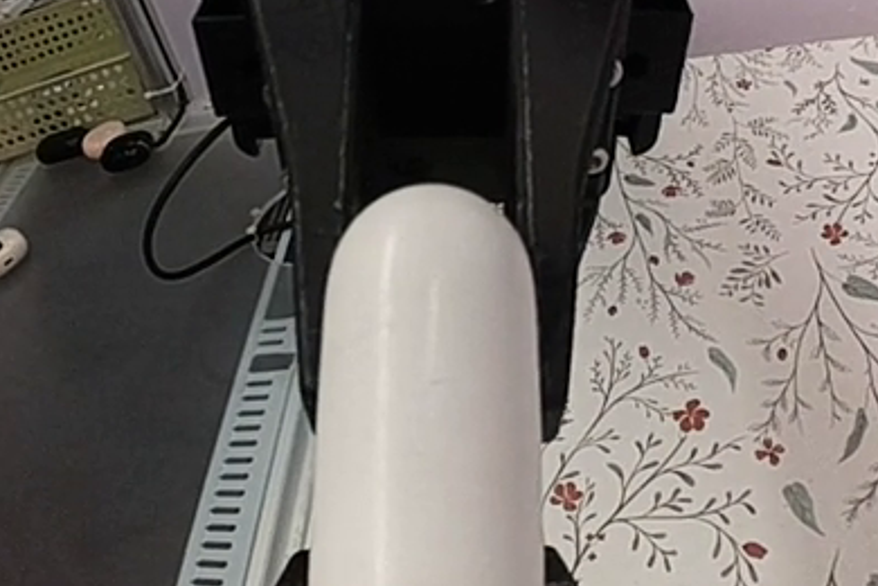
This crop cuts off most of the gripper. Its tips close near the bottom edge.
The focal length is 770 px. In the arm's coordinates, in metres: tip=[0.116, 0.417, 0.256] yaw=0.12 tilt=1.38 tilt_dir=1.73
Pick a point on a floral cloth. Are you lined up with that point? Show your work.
Floral cloth: at (840, 463)
Spot straight below the gripper: (423, 580)
Gap right in the picture ≈ 0.153 m
Gap up in the picture ≈ 0.130 m
Picture right, in the arm's axes = (cos(yaw), sin(yaw)) = (cos(0.12), sin(0.12)) = (0.993, 0.120)
Picture up, in the arm's axes = (-sin(yaw), cos(yaw)) = (-0.120, 0.993)
Move = gap right × picture right + gap up × picture up = 0.153 × (0.993, 0.120) + 0.130 × (-0.120, 0.993) = (0.136, 0.147) m
Goal = tip + move = (0.116, 0.417) + (0.136, 0.147) = (0.252, 0.564) m
Distance to move = √(0.136² + 0.147²) = 0.200 m
Lined up (within 0.02 m)? 0.200 ≥ 0.02, so no
